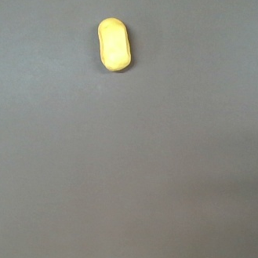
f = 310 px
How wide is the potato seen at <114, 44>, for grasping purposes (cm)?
approximately 5.5 cm

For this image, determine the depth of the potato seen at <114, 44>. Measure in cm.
approximately 53.7 cm

